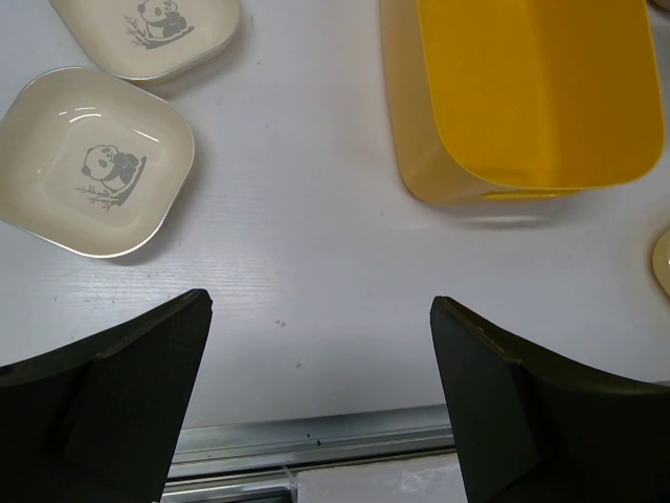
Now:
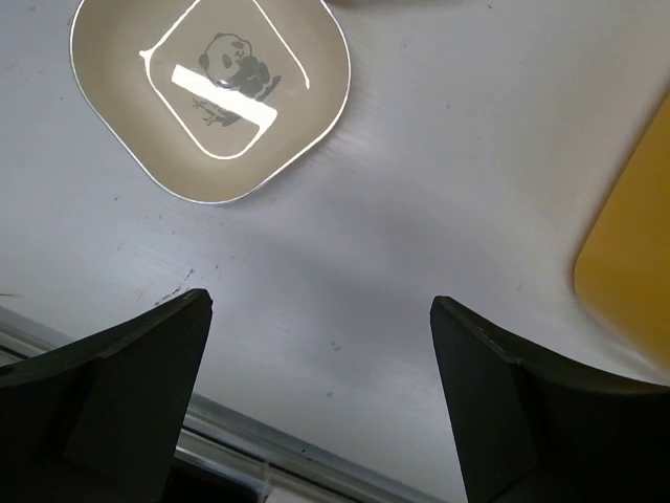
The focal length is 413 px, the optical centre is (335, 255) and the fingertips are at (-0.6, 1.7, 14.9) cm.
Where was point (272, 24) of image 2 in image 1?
[125, 127]
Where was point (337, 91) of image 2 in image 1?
[187, 145]
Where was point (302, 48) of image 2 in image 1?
[152, 132]
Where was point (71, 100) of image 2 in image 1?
out of view
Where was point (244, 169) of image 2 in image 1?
[144, 226]
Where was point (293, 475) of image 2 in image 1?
[311, 463]
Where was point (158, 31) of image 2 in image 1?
[44, 165]
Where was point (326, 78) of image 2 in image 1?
[176, 141]
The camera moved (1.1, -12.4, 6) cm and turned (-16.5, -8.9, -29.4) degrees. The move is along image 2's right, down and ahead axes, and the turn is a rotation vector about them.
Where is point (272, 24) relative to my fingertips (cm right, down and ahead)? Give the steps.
In image 1: (125, 127)
Lens distortion: small
Corrected for the turn = (125, 127) rotated by (16.5, 8.9, 29.4) degrees = (299, -91)
Shift in y = -91 - 24 = -115 px
Pixels from centre = -91 - 255 = -346 px
Depth = (focal length × move down - pixels from centre × move ahead) / shift = (413 × (-12.4) - (-346) × 6) / (-115) = (-5121.2 - (-2076)) / (-115) = -3045.2 / (-115) = 26.5 cm
Right of the camera = (x - centre x) × depth / focal length = (272 - 335) × 26.5 / 413 = -4.0 cm
Down from the camera = (y - centre y) × depth / focal length = (24 - 255) × 26.5 / 413 = -14.8 cm
From the fingertips = (right, down, depth) - fingertips = (-4.0, -14.8, 26.5) - (-0.6, 1.7, 14.9) = (-3.4, -16.5, 11.6) cm
Would closing now pinch that exact spot? no
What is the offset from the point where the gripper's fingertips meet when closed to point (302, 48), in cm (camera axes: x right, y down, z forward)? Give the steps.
In image 1: (152, 132)
Lens distortion: small
Corrected for the turn = (152, 132) rotated by (16.5, 8.9, 29.4) degrees = (323, -72)
Shift in y = -72 - 48 = -120 px
Pixels from centre = -72 - 255 = -327 px
Depth = (focal length × move down - pixels from centre × move ahead) / shift = (413 × (-12.4) - (-327) × 6) / (-120) = (-5121.2 - (-1962)) / (-120) = -3159.2 / (-120) = 26.3 cm
Right of the camera = (x - centre x) × depth / focal length = (302 - 335) × 26.3 / 413 = -2.1 cm
Down from the camera = (y - centre y) × depth / focal length = (48 - 255) × 26.3 / 413 = -13.2 cm
From the fingertips = (right, down, depth) - fingertips = (-2.1, -13.2, 26.3) - (-0.6, 1.7, 14.9) = (-1.5, -14.9, 11.4) cm
Would closing now pinch that exact spot? no
